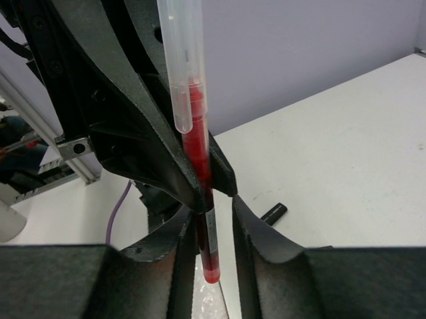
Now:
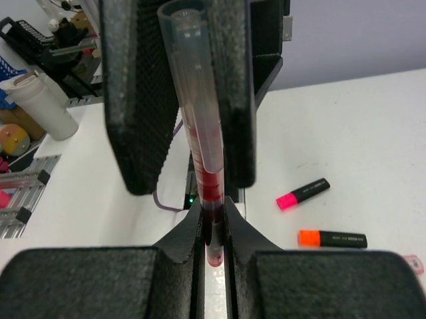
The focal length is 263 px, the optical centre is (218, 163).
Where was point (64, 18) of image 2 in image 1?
[3, 119]
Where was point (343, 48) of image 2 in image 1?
[263, 85]
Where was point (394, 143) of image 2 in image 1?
[331, 152]
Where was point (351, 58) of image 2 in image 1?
[274, 91]
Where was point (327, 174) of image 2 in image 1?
[282, 198]
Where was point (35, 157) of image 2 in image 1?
out of view
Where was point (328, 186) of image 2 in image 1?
[286, 209]
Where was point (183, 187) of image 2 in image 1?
hidden
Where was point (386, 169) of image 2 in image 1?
[332, 177]
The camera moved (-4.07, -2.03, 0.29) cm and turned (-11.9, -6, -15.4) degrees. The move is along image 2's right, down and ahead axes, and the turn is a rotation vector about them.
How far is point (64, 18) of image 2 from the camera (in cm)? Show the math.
Same point in image 1: (3, 119)
Lens distortion: small
Corrected for the turn = (3, 119) rotated by (11.9, 6, 15.4) degrees = (57, 13)
Disparity in x = 57 - 64 = -7 px, too small to triangulate
Depth by eye ~ 122.4 cm
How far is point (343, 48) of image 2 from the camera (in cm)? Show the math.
Same point in image 1: (263, 85)
Lens distortion: small
Corrected for the turn = (263, 85) rotated by (11.9, 6, 15.4) degrees = (326, 39)
Disparity in x = 326 - 343 = -17 px
Pixels from centre = 326 - 218 = 108 px
Depth = (focal length * move right - pixels from centre * move ahead) / disparity = (263 * (-4.07) - 108 * 0.29) / (-17) = (-1070.41 - 31.32) / (-17) = -1101.73 / (-17) = 64.8 cm
